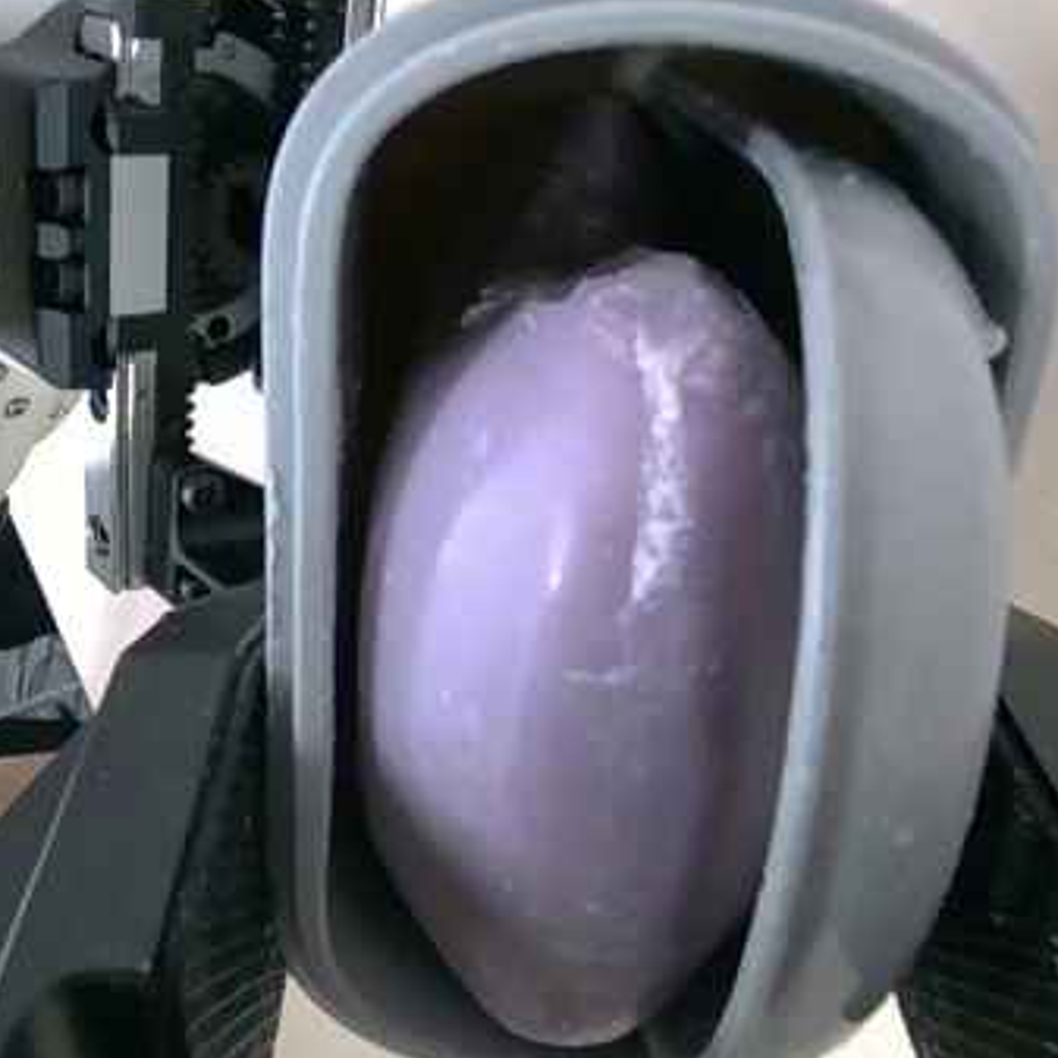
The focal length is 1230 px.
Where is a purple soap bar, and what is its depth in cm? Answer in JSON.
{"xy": [579, 616], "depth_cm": 5.6}
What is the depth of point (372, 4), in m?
0.156
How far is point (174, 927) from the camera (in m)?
0.057
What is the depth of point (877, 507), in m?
0.055
